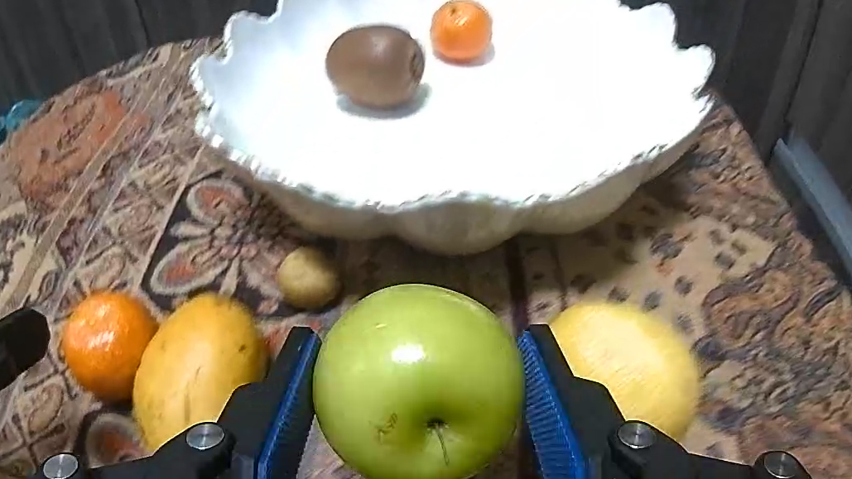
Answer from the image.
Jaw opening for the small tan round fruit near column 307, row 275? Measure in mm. That'd be about 26 mm.
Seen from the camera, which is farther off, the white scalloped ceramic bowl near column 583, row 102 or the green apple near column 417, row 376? The white scalloped ceramic bowl, it's more distant.
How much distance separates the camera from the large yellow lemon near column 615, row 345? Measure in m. I'd estimate 0.139 m.
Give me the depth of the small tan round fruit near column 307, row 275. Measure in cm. It's 20.9 cm away.
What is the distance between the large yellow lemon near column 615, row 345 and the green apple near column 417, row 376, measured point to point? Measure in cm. Approximately 7.4 cm.
